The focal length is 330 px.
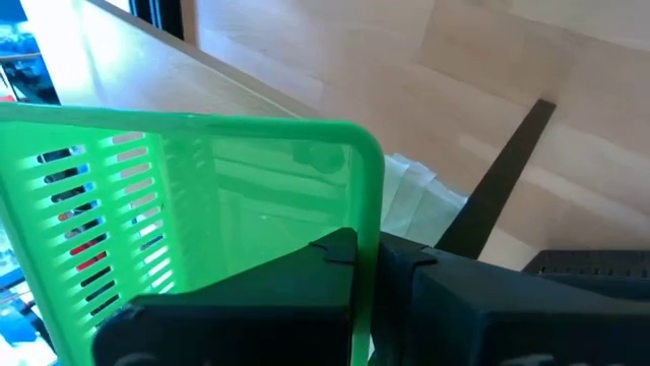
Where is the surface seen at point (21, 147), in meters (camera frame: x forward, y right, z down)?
(0.121, -0.114, -0.014)

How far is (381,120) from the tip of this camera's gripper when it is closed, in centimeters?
21.4

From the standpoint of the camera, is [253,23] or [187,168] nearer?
[187,168]

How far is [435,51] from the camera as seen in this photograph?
243 mm

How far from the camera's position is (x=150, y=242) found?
0.604 ft

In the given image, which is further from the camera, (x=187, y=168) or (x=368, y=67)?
(x=368, y=67)

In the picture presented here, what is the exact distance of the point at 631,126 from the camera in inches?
7.47

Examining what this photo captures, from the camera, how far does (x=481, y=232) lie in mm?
102

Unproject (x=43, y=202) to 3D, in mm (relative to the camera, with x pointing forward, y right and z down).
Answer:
(131, -115, 7)

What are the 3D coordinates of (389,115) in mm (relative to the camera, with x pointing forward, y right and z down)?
(295, 55, -63)

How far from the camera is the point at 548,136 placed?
0.220 meters

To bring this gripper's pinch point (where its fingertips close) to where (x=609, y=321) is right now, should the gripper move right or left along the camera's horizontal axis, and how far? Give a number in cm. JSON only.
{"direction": "right", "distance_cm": 2.1}

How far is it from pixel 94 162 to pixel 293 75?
9.44 inches

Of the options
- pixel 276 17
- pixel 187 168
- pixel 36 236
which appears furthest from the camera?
pixel 276 17

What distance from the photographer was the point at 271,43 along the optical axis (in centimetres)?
35.0

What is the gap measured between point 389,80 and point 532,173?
13.2 centimetres

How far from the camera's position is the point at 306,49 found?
0.323 m

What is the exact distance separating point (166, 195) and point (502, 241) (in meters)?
0.264

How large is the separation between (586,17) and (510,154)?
109mm

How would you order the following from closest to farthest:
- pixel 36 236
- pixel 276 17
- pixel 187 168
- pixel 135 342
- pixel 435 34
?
pixel 135 342 → pixel 36 236 → pixel 187 168 → pixel 435 34 → pixel 276 17

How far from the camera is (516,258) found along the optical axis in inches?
11.04

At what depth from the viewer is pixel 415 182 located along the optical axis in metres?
0.122

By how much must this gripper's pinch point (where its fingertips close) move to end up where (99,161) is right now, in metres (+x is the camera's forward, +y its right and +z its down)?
(0.039, -0.115, -0.030)

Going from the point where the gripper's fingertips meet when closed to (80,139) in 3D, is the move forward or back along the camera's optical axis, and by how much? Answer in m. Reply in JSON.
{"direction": "forward", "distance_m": 0.030}

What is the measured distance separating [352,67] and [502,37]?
0.125m

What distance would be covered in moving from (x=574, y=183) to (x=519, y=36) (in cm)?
10.6
